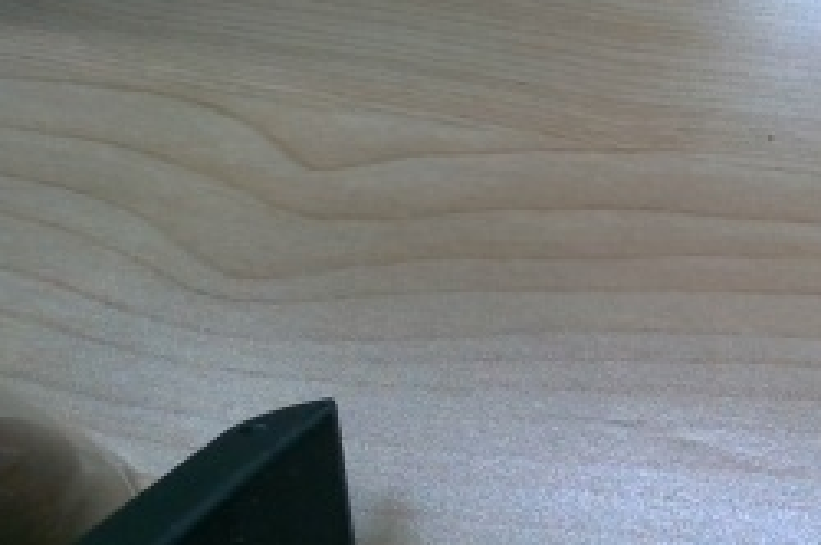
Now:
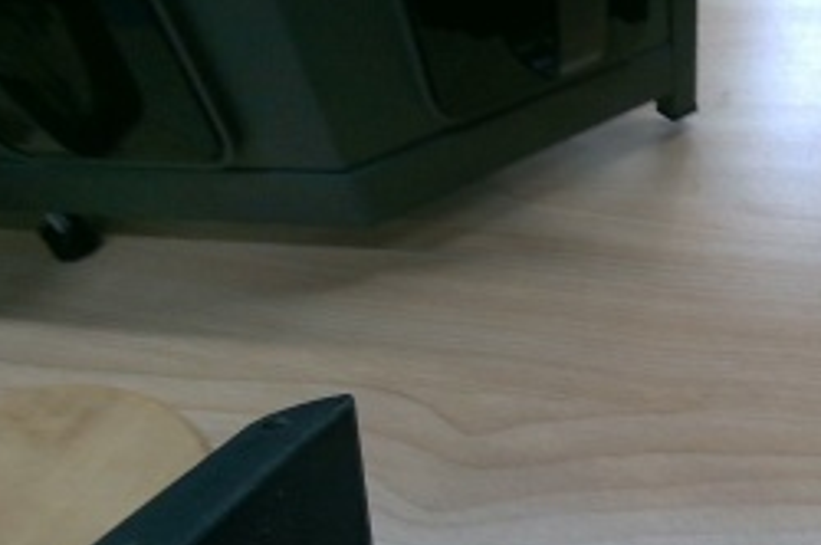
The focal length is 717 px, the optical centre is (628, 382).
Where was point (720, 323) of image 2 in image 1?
[718, 31]
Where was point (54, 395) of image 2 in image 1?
out of view
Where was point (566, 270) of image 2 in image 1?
out of view
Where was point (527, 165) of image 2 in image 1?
out of view
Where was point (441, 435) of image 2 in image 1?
[269, 168]
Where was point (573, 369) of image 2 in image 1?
[485, 84]
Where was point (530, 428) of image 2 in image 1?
[408, 164]
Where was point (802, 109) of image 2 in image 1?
out of view
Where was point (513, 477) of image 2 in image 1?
[373, 235]
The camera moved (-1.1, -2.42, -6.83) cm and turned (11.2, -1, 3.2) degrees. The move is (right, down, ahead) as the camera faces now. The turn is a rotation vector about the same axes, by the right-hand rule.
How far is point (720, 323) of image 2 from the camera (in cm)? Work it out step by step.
In image 1: (718, 31)
Lens distortion: small
Without the rotation = (718, 31) rotated by (-11.2, 1, -3.2) degrees = (709, 187)
Disparity in y = 187 − 323 = -136 px
Pixels from centre = 187 − 382 = -195 px
Depth = (focal length × move down − pixels from centre × move ahead) ÷ disparity = (717 × (-2.42) − (-195) × (-6.83)) ÷ (-136) = (-1735.14 − 1331.85) ÷ (-136) = -3066.99 ÷ (-136) = 22.6 cm
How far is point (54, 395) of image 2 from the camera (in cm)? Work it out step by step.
In image 1: out of view, so can't triangulate
Depth by eye ≈ 10.2 cm
